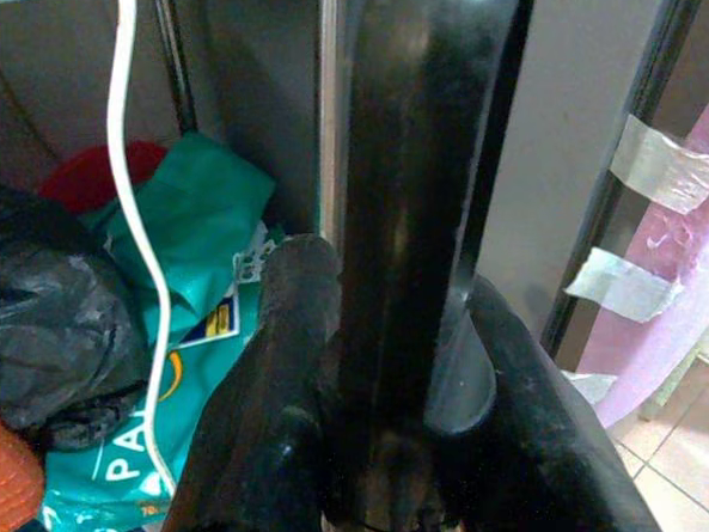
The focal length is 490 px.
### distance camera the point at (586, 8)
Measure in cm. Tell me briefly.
Somewhere near 23.7 cm.

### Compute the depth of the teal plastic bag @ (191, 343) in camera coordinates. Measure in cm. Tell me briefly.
Roughly 47.9 cm.

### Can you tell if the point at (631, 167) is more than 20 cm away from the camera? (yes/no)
Yes.

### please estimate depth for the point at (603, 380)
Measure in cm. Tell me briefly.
Depth: 34.0 cm.

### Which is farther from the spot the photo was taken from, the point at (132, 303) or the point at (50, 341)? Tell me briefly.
The point at (132, 303) is further away.

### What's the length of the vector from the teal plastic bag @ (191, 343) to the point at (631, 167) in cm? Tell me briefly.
The distance is about 40.0 cm.

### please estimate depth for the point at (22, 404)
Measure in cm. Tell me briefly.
Maybe 37.3 cm.

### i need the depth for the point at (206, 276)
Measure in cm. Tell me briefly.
Around 49.1 cm.

